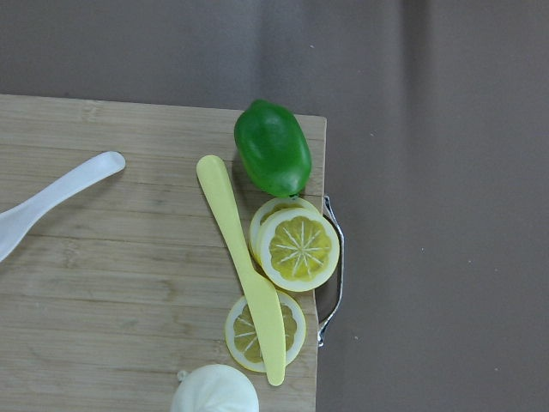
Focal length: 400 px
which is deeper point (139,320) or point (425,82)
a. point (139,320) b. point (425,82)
b.
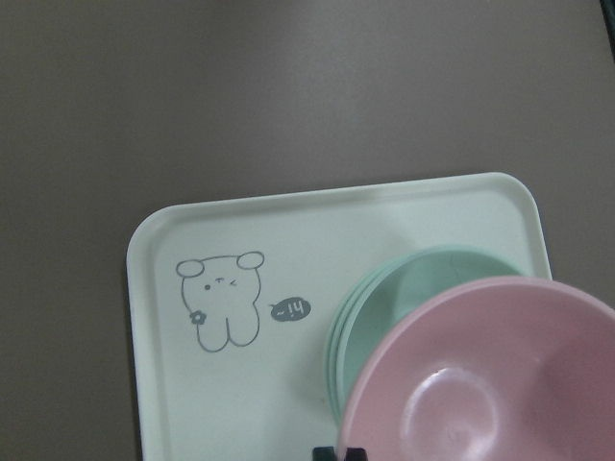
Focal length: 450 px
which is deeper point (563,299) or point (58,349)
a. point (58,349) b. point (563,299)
a.
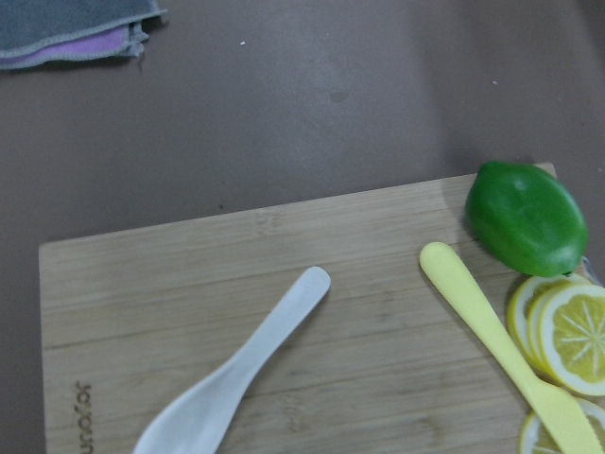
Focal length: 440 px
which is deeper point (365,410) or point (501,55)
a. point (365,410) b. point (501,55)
b.
